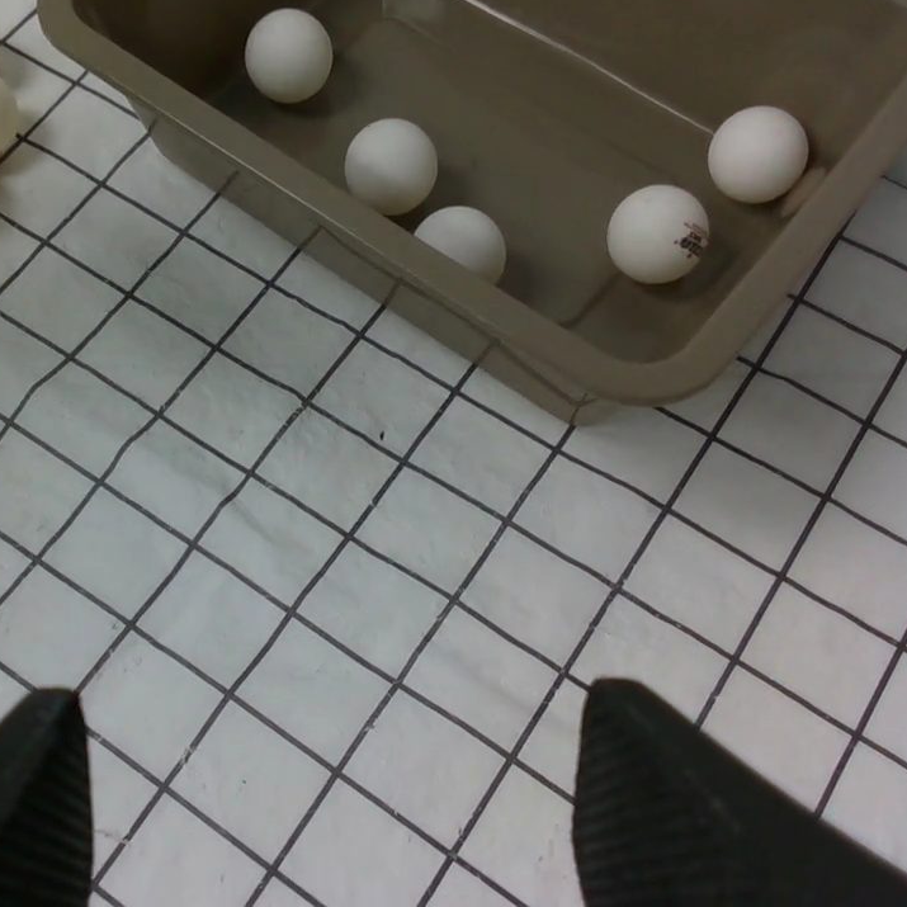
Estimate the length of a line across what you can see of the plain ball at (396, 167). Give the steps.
Physical size ≈ 4.0 cm
Opposite edges: (351, 141), (431, 188)
Apparent size = √((431 - 351)² + (188 - 141)²) = 93 px
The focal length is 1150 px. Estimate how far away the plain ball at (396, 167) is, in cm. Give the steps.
Distance = focal length · physical size / apparent size = 1150 · 4.0 / 93 = 49.5 cm
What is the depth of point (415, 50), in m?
0.557
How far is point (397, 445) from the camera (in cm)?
46.8
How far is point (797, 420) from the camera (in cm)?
46.9
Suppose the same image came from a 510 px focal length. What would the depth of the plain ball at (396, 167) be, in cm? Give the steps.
Distance = focal length · physical size / apparent size = 510 · 4.0 / 93 = 21.9 cm
